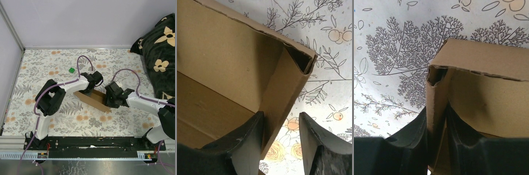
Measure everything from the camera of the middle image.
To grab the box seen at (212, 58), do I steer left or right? left
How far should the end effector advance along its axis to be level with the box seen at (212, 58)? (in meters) 0.060 meters
